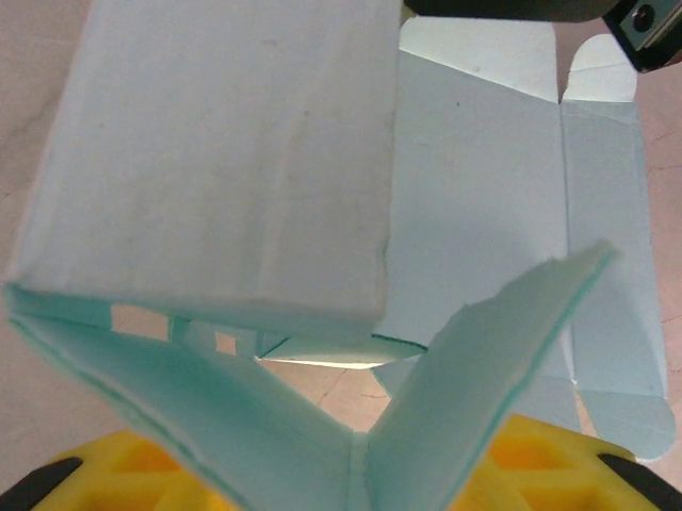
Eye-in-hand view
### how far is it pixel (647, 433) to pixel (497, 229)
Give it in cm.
11.3 centimeters.

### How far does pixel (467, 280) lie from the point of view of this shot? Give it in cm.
17.9 centimeters.

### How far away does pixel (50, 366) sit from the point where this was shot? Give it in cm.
13.2 centimeters.

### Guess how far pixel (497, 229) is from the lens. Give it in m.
0.188 meters.

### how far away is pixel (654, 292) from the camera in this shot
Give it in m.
0.207 meters.

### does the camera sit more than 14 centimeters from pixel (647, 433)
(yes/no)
Yes.

